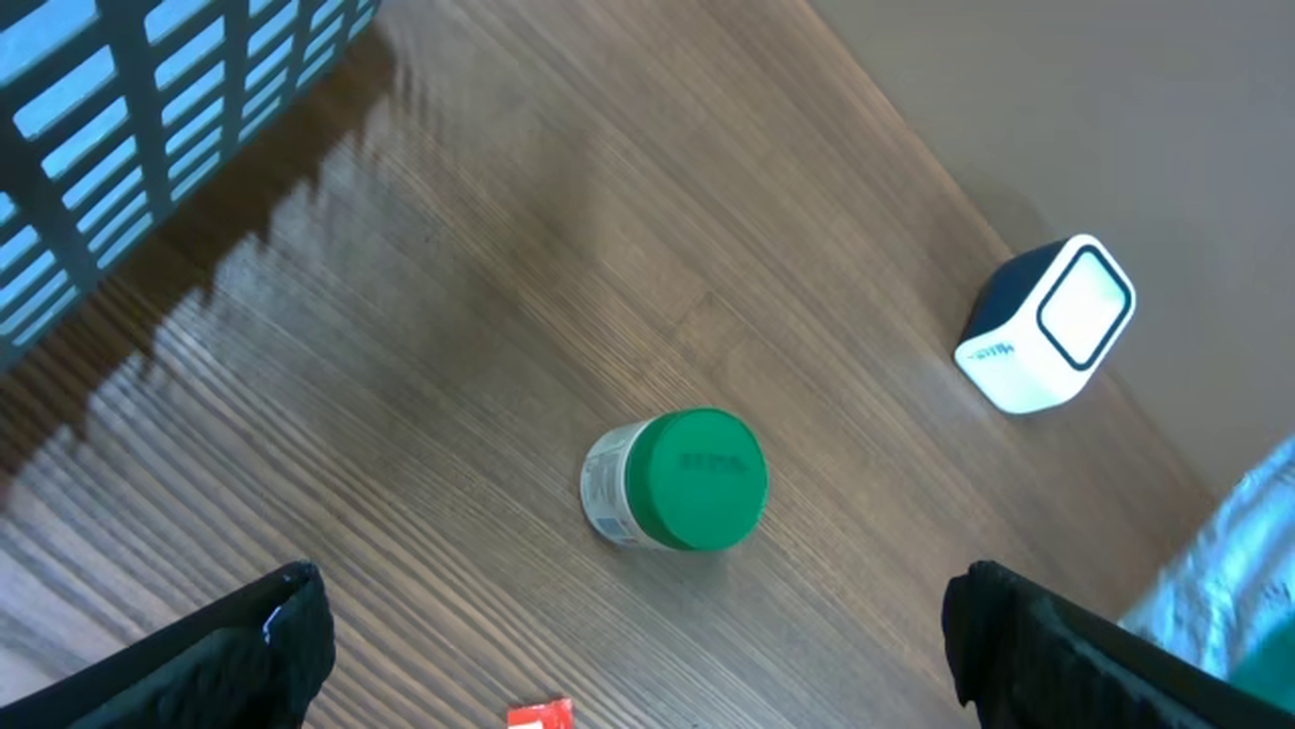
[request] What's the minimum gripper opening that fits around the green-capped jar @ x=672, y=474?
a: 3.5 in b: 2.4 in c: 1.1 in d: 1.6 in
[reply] b
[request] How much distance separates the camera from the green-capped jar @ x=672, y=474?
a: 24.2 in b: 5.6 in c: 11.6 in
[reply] c
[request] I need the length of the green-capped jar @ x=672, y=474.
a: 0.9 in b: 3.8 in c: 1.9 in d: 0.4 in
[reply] b
